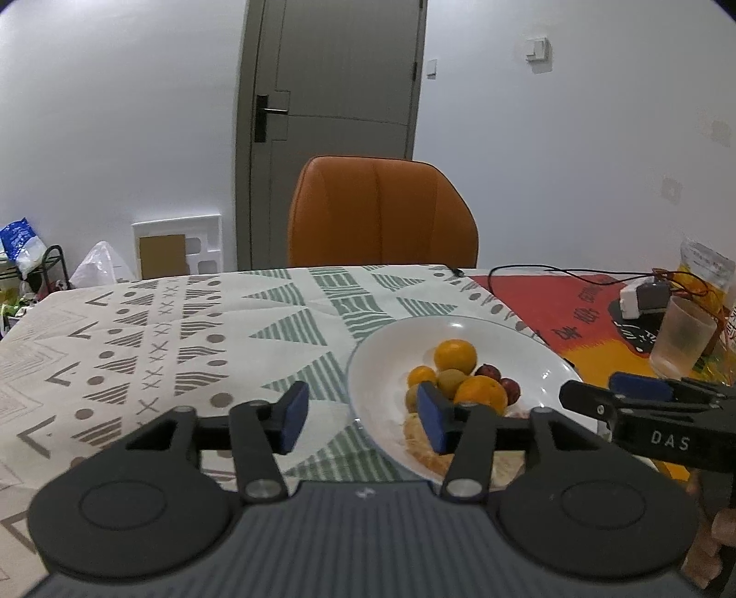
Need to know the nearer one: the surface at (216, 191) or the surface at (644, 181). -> surface at (644, 181)
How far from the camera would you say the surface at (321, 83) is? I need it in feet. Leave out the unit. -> 4.5
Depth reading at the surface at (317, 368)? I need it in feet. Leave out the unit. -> 1.0
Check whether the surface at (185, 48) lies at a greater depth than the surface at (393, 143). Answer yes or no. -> No
